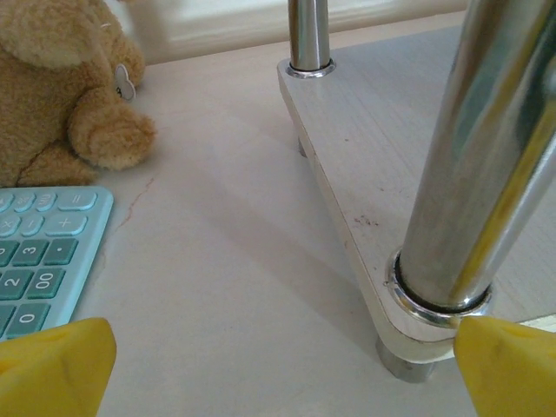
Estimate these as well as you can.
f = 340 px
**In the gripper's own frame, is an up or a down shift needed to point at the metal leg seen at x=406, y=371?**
down

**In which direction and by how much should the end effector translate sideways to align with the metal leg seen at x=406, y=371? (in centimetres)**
right by 5.1 cm

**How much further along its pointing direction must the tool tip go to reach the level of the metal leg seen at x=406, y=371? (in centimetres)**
2.9 cm

